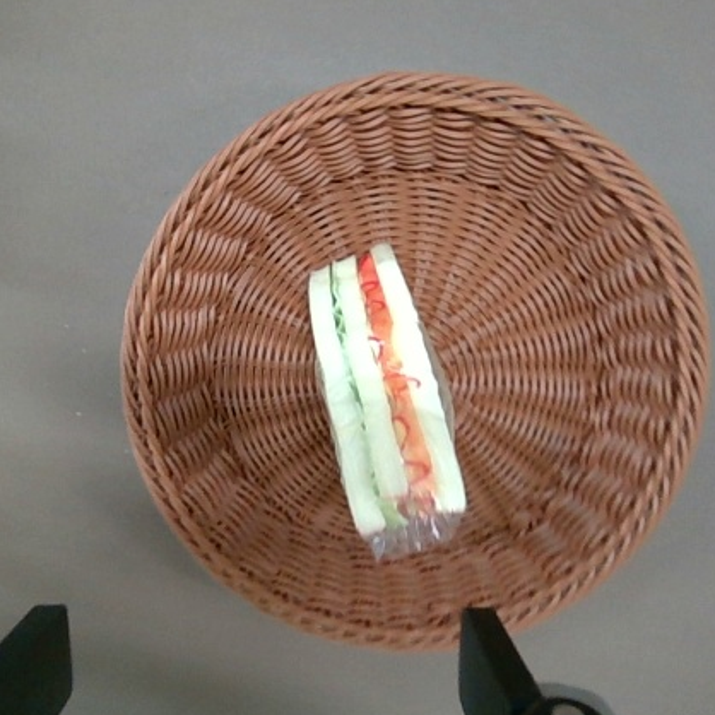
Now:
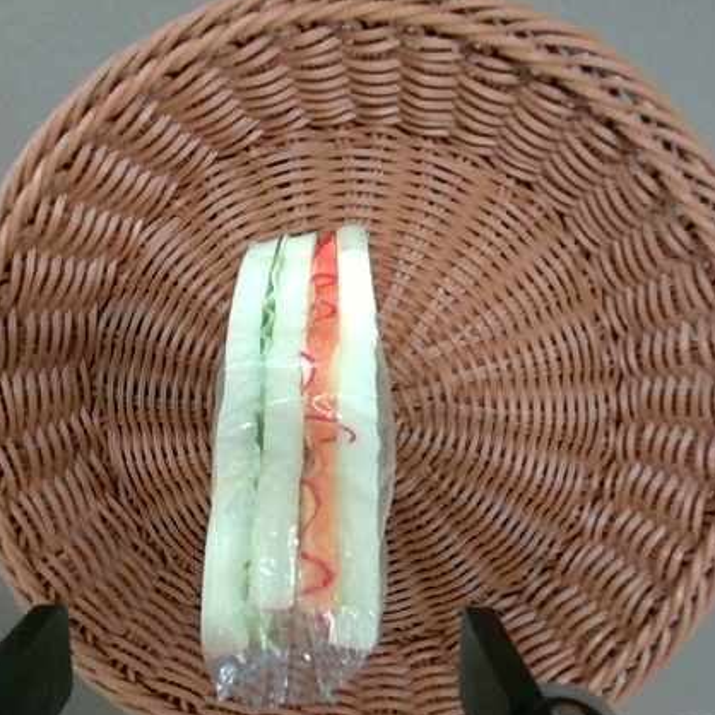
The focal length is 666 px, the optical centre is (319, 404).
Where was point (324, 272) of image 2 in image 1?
[368, 281]
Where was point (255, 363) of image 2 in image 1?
[339, 351]
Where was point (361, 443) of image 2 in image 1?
[425, 386]
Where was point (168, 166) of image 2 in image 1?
[241, 232]
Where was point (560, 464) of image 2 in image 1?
[565, 381]
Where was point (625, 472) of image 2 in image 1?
[613, 376]
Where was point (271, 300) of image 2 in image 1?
[337, 307]
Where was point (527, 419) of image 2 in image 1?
[533, 353]
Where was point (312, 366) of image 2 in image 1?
[379, 344]
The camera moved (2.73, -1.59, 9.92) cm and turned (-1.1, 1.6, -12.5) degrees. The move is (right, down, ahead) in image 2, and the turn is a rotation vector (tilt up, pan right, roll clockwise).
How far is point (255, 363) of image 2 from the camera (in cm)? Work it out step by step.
In image 1: (339, 351)
Lens distortion: small
Corrected for the turn = (339, 351) rotated by (1.1, -1.6, 12.5) degrees = (333, 342)
Shift in x = 333 - 255 = 78 px
Pixels from centre = 333 - 319 = 14 px
Depth = (focal length * move right - pixels from centre * move ahead) / shift = (666 * 2.73 - 14 * 9.92) / 78 = (1818.18 - 138.88) / 78 = 1679.3 / 78 = 21.5 cm
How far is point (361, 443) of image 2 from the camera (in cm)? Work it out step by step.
In image 1: (425, 386)
Lens distortion: small
Corrected for the turn = (425, 386) rotated by (1.1, -1.6, 12.5) degrees = (409, 395)
Shift in x = 409 - 361 = 48 px
Pixels from centre = 409 - 319 = 90 px
Depth = (focal length * move right - pixels from centre * move ahead) / shift = (666 * 2.73 - 90 * 9.92) / 48 = (1818.18 - 892.8) / 48 = 925.38 / 48 = 19.3 cm
